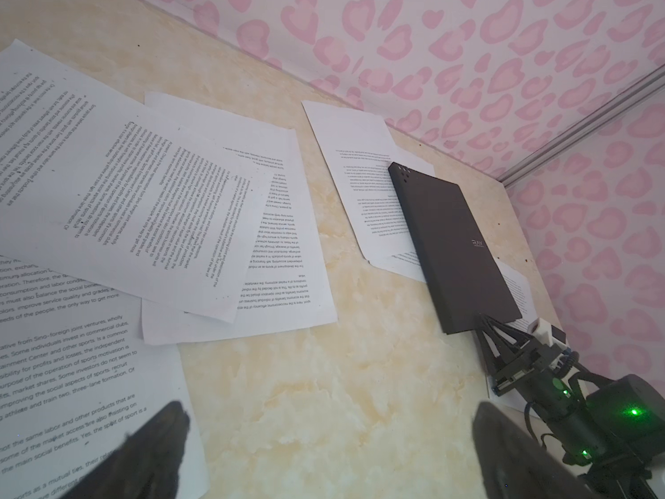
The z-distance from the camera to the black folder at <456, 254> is 56 centimetres.
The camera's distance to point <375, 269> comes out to 45 centimetres.
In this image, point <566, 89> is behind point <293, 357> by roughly 35 centimetres.
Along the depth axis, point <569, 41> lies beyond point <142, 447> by 52 centimetres.
